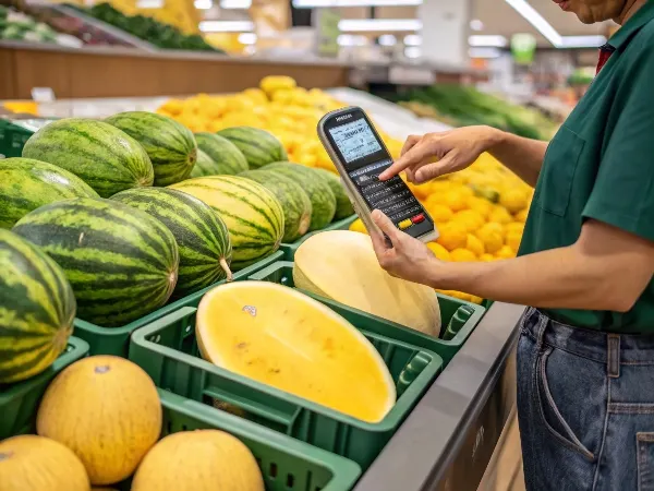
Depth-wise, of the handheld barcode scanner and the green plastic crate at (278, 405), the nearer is the green plastic crate.
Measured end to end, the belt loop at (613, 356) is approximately 0.05 meters.
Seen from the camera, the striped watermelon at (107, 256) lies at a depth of 1.19 meters.
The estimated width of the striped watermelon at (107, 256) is 0.20 meters.
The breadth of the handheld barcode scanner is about 0.08 meters.
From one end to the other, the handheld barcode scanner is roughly 0.22 meters.
